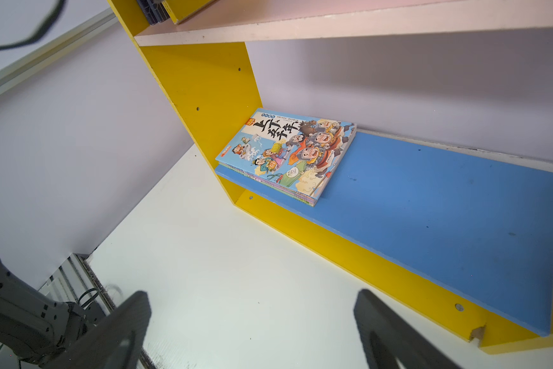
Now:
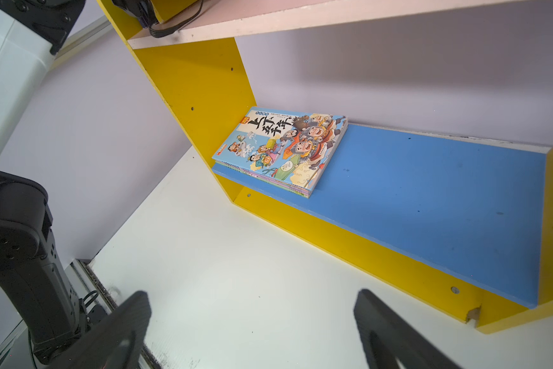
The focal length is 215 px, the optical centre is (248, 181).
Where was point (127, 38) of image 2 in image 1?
[133, 34]
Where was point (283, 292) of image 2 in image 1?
[283, 300]
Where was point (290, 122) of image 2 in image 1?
[297, 126]
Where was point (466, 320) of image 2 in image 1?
[470, 339]
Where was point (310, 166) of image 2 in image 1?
[317, 174]
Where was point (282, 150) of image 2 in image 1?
[288, 155]
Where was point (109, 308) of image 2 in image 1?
[106, 307]
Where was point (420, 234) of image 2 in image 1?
[428, 251]
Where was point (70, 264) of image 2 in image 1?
[68, 258]
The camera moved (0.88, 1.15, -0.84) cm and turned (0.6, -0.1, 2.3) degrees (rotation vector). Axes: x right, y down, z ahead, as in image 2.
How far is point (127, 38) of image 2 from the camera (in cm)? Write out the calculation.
In image 1: (133, 34)
Lens distortion: small, but non-square pixels can throw off triangulation
Depth by eye: about 31.0 cm
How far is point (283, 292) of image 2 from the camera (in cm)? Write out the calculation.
In image 1: (283, 300)
Lens distortion: small, but non-square pixels can throw off triangulation
Depth by eye: about 42.2 cm
